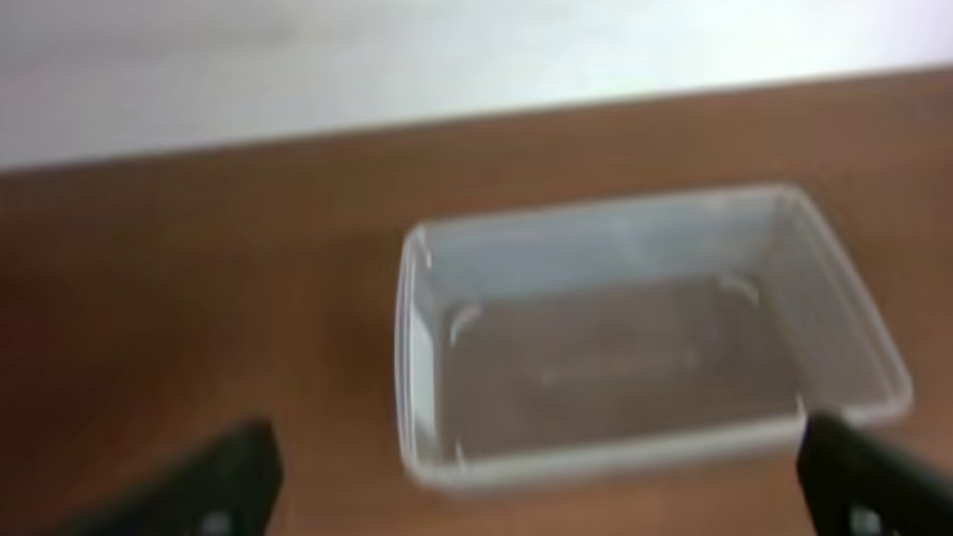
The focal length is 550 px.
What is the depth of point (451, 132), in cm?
62.0
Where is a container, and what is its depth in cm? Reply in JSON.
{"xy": [633, 330], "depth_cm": 47.1}
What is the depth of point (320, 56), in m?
0.552
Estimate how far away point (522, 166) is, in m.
0.588
